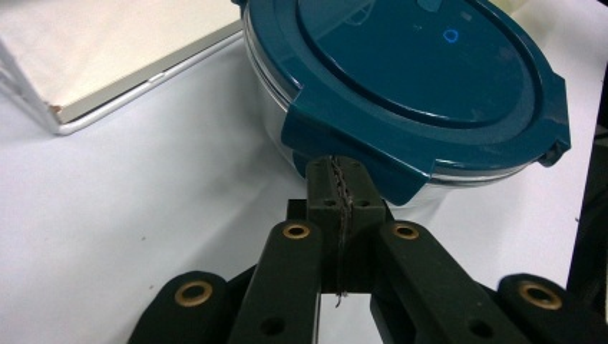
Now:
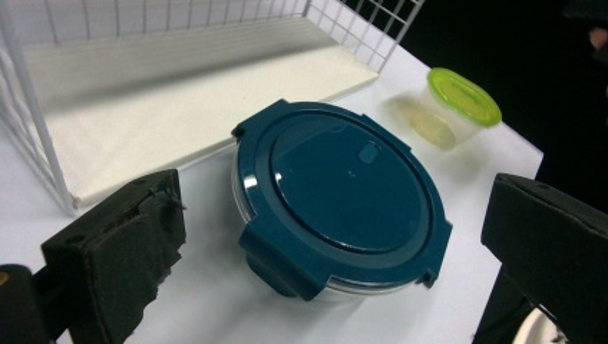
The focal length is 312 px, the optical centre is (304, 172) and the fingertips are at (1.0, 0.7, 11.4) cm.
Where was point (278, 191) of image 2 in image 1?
[322, 55]
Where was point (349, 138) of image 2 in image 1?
out of view
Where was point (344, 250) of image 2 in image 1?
[437, 125]
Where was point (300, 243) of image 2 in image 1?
[374, 119]
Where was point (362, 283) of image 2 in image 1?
[477, 165]
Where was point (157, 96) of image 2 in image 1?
out of view
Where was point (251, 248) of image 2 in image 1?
[300, 142]
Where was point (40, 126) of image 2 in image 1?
out of view
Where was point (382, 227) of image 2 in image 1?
[477, 91]
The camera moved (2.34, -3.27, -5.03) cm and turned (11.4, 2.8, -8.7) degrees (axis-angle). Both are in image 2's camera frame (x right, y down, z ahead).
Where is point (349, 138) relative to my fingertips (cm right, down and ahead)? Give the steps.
Same point in image 1: out of view, so can't triangulate
Depth: about 23.0 cm
Right of the camera = (x - centre x) * depth / focal length = (349 - 304) * 23.0 / 312 = 3.3 cm
Down from the camera = (y - centre y) * depth / focal length = (138 - 172) * 23.0 / 312 = -2.5 cm
Offset = (right, down, depth) - fingertips = (3.3, -2.5, 23.0) - (1.0, 0.7, 11.4) = (2.3, -3.2, 11.6) cm
If I closed now, would that point be between the fingertips? no
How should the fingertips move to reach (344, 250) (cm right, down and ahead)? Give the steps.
Same point in image 1: (437, 125)
Lens distortion: small
With the camera's turn undone = (437, 125) rotated by (-11.4, -2.8, 8.7) degrees = (420, 207)
Shift in x = 420 - 344 = 76 px
Pixels from centre = 420 - 304 = 116 px
Depth = (focal length * move right - pixels from centre * move ahead) / shift = (312 * 2.34 - 116 * (-5.03)) / 76 = (730.08 - (-583.48)) / 76 = 1313.56 / 76 = 17.3 cm
Right of the camera = (x - centre x) * depth / focal length = (344 - 304) * 17.3 / 312 = 2.2 cm
Down from the camera = (y - centre y) * depth / focal length = (250 - 172) * 17.3 / 312 = 4.3 cm
Offset = (right, down, depth) - fingertips = (2.2, 4.3, 17.3) - (1.0, 0.7, 11.4) = (1.2, 3.6, 5.9) cm
If I closed now, would that point be between the fingertips? no
